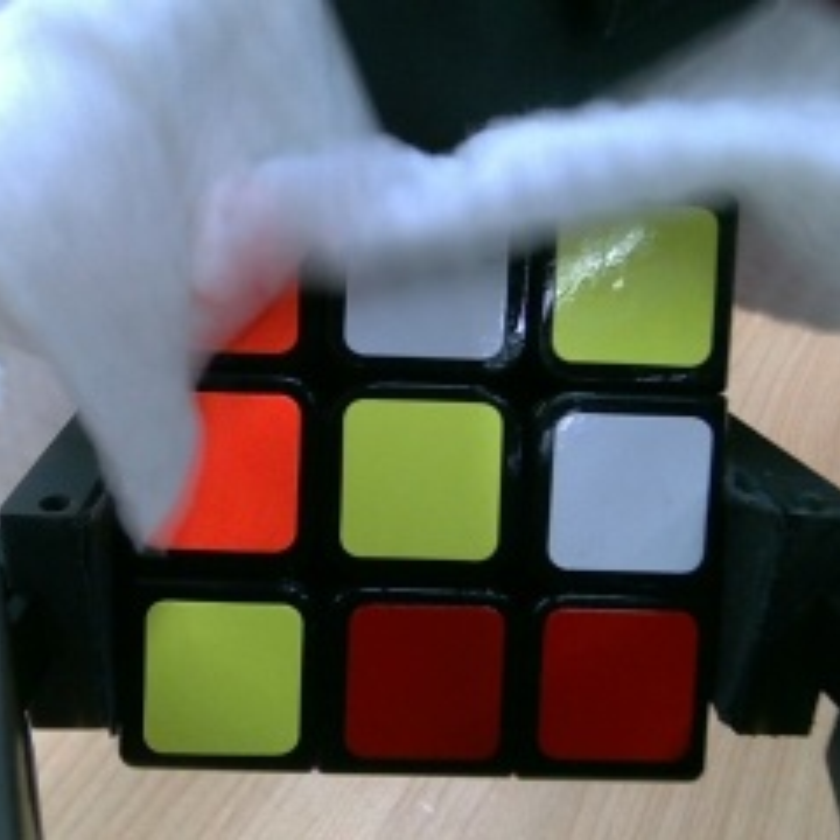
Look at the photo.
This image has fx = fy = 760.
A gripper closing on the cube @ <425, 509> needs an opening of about 1.6 cm.
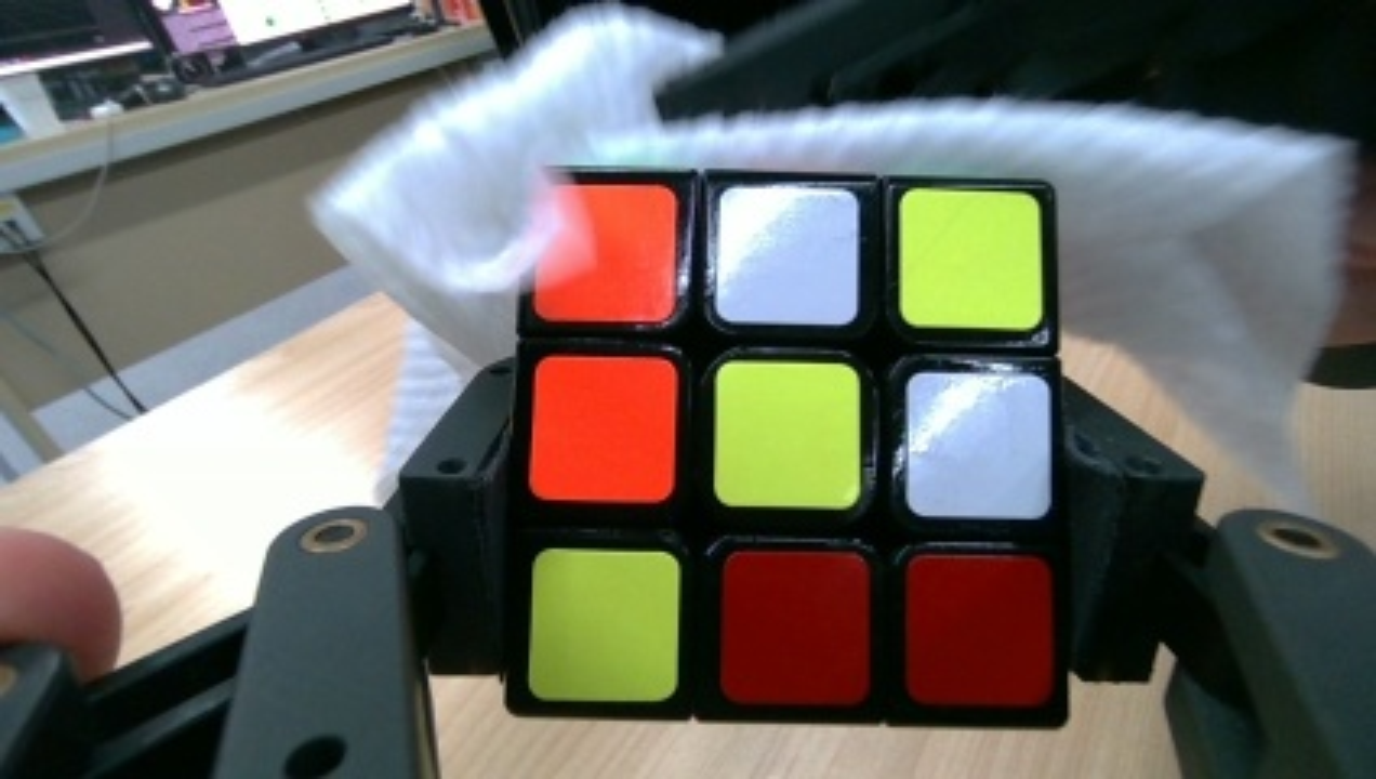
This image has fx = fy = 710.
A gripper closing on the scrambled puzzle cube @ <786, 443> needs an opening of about 6.0 cm.
